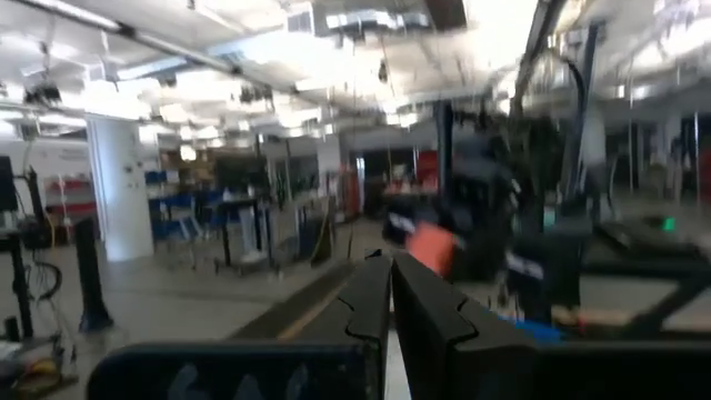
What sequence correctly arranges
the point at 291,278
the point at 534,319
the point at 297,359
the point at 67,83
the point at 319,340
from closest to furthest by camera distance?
the point at 297,359
the point at 319,340
the point at 534,319
the point at 291,278
the point at 67,83

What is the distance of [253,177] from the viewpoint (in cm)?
450.6

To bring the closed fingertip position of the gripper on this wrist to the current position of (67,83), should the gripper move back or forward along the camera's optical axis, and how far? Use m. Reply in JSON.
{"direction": "forward", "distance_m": 4.078}

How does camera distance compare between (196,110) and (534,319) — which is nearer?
(534,319)

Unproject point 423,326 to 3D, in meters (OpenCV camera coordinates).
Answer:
(0.013, 0.025, 0.072)

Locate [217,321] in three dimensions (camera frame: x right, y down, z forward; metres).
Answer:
(-1.082, 0.905, 2.736)

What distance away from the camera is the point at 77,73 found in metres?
4.23

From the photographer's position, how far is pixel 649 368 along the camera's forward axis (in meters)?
0.04

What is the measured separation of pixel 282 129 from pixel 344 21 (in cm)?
199.9

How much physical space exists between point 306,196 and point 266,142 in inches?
35.86

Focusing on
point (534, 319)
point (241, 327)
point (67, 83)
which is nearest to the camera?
point (534, 319)

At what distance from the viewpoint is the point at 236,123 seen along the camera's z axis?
16.046ft

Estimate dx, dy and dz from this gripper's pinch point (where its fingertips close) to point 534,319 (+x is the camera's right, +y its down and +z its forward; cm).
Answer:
(32.9, 20.5, 57.9)

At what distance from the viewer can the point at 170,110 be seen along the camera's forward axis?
483.6cm

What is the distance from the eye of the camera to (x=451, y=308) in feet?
0.23

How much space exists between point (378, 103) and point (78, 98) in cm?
364.6

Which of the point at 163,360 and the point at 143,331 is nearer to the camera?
the point at 163,360

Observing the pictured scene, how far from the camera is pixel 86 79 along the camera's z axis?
13.962 ft

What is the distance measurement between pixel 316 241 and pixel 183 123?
2475mm

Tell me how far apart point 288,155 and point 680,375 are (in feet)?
16.39

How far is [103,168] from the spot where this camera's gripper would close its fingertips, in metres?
5.23

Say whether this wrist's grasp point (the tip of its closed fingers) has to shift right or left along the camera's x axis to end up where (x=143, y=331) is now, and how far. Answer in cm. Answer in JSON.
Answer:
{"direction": "left", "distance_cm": 162.9}

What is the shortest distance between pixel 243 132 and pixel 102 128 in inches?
64.39

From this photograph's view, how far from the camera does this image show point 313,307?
2848 mm

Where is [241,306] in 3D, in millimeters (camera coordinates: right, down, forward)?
(-985, 864, 3015)

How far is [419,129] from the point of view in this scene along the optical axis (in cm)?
477.9

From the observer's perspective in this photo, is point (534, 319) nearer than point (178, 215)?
Yes
